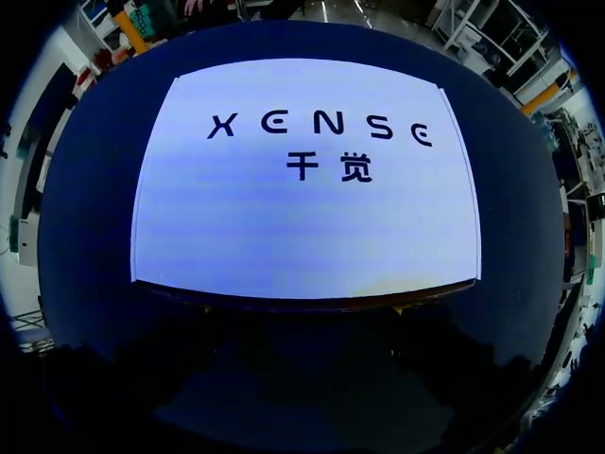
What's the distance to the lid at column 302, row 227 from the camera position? 0.075m
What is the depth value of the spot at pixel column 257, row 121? 0.082m
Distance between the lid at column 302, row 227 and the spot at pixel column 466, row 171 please 0.098m
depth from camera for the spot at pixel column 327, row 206 0.076m
